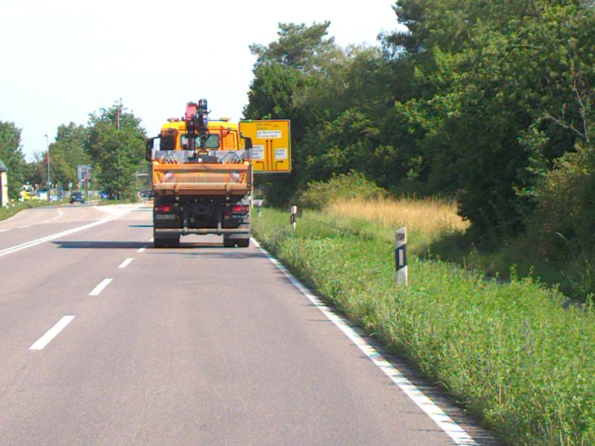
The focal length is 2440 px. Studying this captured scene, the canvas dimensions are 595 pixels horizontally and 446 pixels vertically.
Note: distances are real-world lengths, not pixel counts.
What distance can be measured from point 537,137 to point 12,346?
2918 centimetres

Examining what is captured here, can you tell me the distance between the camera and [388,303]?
26915 millimetres

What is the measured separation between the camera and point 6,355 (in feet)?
71.7

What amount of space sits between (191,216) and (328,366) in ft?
133

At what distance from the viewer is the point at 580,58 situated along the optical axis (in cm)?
5117

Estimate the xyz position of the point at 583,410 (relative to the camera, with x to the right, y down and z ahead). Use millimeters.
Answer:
(1512, 986, 12922)

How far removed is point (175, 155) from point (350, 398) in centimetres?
4336

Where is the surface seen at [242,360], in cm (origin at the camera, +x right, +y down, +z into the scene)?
(-48, 119, 2129)

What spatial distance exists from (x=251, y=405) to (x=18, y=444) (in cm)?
305

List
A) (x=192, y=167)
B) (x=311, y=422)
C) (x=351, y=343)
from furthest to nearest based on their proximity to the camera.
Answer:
(x=192, y=167), (x=351, y=343), (x=311, y=422)

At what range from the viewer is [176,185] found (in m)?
60.5

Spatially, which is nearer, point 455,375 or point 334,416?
point 334,416

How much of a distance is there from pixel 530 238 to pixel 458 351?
33089 mm

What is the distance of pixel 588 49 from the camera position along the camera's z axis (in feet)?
141

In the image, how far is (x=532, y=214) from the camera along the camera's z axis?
52018 mm

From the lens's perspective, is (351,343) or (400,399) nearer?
(400,399)

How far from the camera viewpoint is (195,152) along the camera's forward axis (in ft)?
212

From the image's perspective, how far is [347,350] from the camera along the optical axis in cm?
2270

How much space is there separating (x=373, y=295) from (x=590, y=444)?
16137mm

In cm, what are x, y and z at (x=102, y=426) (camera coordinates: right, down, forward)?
(-124, 129, 1544)

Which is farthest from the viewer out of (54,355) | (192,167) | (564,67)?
(192,167)

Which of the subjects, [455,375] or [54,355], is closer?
[455,375]

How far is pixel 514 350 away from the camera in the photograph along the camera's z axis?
16645 mm
